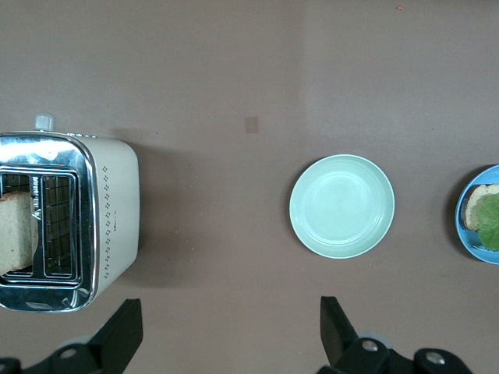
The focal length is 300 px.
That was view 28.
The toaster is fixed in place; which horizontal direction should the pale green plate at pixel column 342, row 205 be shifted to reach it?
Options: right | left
left
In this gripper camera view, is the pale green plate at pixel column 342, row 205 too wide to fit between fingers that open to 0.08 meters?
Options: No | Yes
Yes
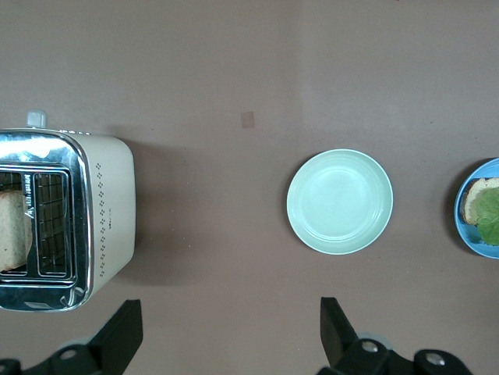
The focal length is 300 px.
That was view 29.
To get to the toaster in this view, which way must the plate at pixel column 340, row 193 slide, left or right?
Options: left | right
left
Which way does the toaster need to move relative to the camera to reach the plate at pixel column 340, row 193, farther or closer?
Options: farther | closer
farther
